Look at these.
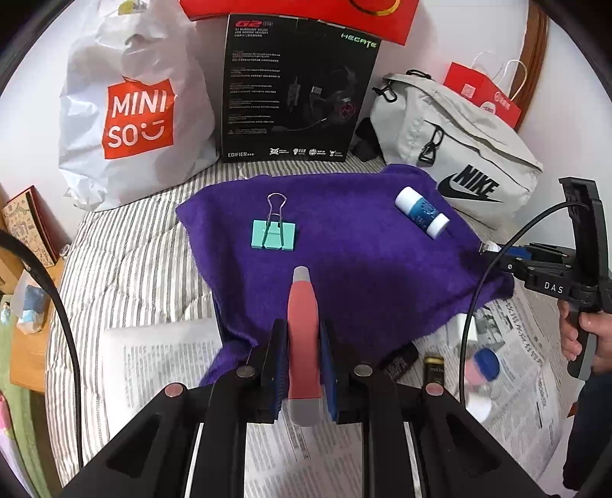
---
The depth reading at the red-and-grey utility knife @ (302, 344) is 109 millimetres.
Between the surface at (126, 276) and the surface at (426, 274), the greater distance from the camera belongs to the surface at (426, 274).
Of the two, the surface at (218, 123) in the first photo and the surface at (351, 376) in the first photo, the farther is the surface at (218, 123) in the first photo.
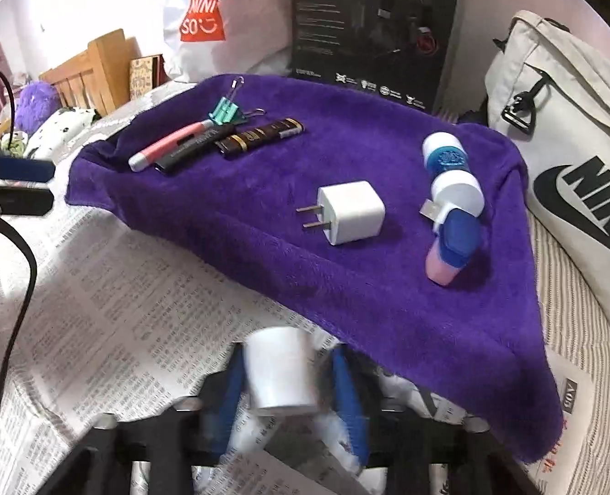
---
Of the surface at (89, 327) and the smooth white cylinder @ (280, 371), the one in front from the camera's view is the smooth white cylinder @ (280, 371).
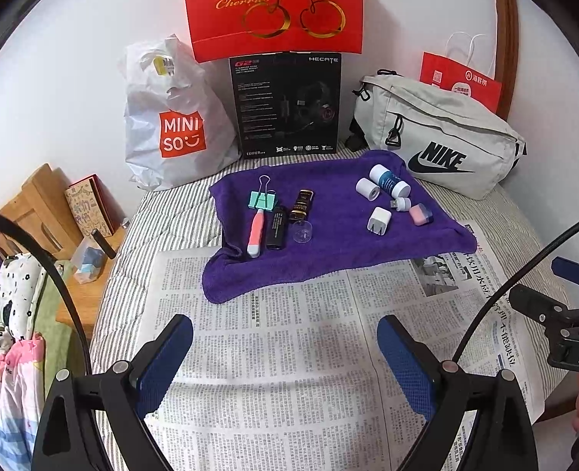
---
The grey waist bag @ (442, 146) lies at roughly 363 millimetres from the camera.
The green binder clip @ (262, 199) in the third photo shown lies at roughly 371 millimetres from the camera.
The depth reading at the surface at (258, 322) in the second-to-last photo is 133 millimetres.
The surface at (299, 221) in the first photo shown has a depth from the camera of 262 millimetres.
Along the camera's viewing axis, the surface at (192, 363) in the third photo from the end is 158 millimetres out.
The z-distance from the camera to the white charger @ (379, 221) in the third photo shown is 315 millimetres.
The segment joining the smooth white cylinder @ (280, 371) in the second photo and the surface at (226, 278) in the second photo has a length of 69 millimetres.
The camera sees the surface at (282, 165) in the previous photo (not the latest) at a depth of 207 millimetres.
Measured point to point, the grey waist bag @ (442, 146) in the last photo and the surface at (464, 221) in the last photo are 150 millimetres apart.
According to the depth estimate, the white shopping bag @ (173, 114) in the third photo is 331 millimetres from the camera.
